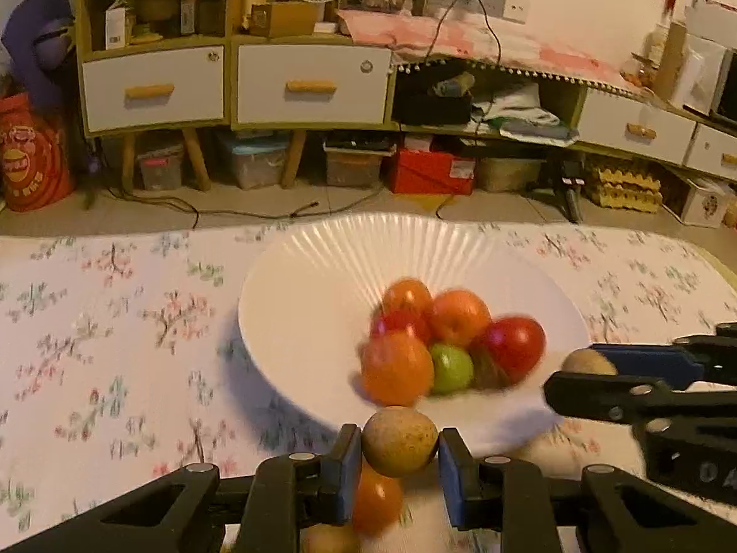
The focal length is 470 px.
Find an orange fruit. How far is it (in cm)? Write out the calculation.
Pixel: (397, 366)
Opposite edges: (361, 368), (433, 368)
Size in pixels = 433 - 361 = 72 px
Actual size ≈ 3.5 cm
Distance = focal length × actual size / size in pixels = 470 × 3.5 / 72 = 22.8 cm
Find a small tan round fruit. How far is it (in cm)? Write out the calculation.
Pixel: (400, 437)
Opposite edges: (392, 477), (404, 407)
Size in pixels = √((404 - 392)² + (477 - 407)²) = 71 px
Actual size ≈ 2.3 cm
Distance = focal length × actual size / size in pixels = 470 × 2.3 / 71 = 15.2 cm
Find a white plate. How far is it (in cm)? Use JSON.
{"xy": [312, 292], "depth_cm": 29.5}
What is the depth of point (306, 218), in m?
1.067
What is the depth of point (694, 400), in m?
0.130
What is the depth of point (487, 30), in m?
1.030
